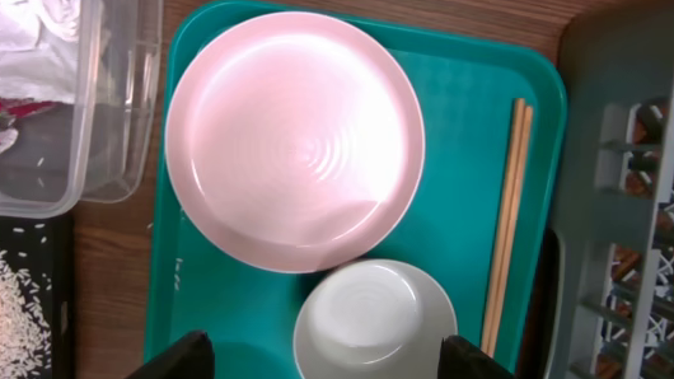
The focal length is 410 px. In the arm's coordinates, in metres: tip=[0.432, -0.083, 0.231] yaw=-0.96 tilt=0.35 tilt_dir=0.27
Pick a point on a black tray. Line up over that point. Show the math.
Black tray: pixel (42, 262)
Going straight down, the gripper lands at: (292, 211)
Error right in the picture ≈ -0.188 m
Error up in the picture ≈ -0.038 m
Picture right, in the arm's axes = (cos(yaw), sin(yaw)) = (cos(-0.96), sin(-0.96)) = (0.574, -0.819)
Picture up, in the arm's axes = (-sin(yaw), cos(yaw)) = (0.819, 0.574)
Move = error right * picture right + error up * picture up = -0.188 * (0.574, -0.819) + (-0.038) * (0.819, 0.574) = (-0.139, 0.132) m
Target = tip + move = (0.432, -0.083) + (-0.139, 0.132) = (0.293, 0.049) m
Length of the move = sqrt((-0.139)^2 + 0.132^2) = 0.192 m
Lined up before moving (within 0.02 m)? 0.192 >= 0.02, so no
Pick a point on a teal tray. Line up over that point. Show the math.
Teal tray: pixel (234, 300)
Going straight down, the gripper lands at: (292, 211)
Error right in the picture ≈ -0.045 m
Error up in the picture ≈ -0.072 m
Picture right, in the arm's axes = (cos(yaw), sin(yaw)) = (cos(-0.96), sin(-0.96)) = (0.574, -0.819)
Picture up, in the arm's axes = (-sin(yaw), cos(yaw)) = (0.819, 0.574)
Move = error right * picture right + error up * picture up = -0.045 * (0.574, -0.819) + (-0.072) * (0.819, 0.574) = (-0.085, -0.004) m
Target = tip + move = (0.432, -0.083) + (-0.085, -0.004) = (0.347, -0.087) m
Length of the move = sqrt((-0.085)^2 + (-0.004)^2) = 0.085 m
Lined up before moving (within 0.02 m)? 0.085 >= 0.02, so no
